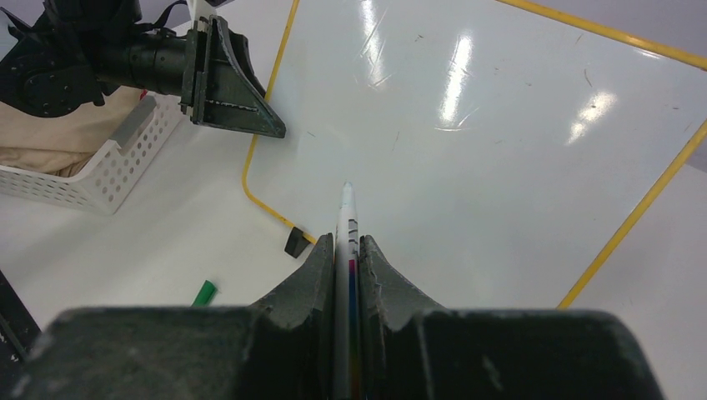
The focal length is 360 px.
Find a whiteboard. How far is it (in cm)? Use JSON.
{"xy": [502, 124], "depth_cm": 28.5}
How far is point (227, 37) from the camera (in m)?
0.33
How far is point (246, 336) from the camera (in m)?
0.04
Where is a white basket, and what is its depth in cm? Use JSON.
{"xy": [94, 192], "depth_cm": 40.1}
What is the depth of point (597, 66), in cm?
25.0
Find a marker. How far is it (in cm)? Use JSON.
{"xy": [347, 362], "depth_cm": 9.7}
